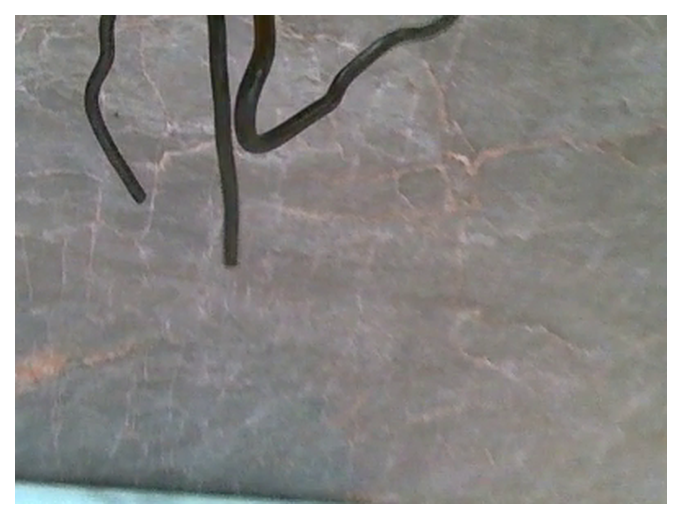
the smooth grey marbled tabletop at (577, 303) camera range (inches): 11.3
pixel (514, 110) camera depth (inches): 8.4
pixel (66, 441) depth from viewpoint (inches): 7.9
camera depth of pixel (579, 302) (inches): 11.3
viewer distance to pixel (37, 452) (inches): 7.8
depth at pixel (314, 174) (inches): 7.5
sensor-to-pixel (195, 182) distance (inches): 6.8
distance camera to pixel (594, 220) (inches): 10.3
